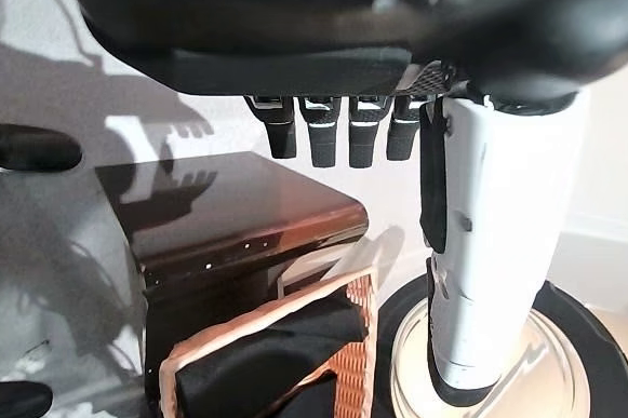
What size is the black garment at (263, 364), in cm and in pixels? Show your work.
Physical size ≈ 19.9 cm
Edges: (184, 414), (356, 307)
Apparent size = √((356 - 184)² + (414 - 307)²) = 203 px
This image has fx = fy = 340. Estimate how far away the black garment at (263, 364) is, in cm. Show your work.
Distance = focal length · physical size / apparent size = 340 · 19.9 / 203 = 33.3 cm
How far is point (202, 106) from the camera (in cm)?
64.1
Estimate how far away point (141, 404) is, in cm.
61.8
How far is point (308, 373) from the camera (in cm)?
37.5
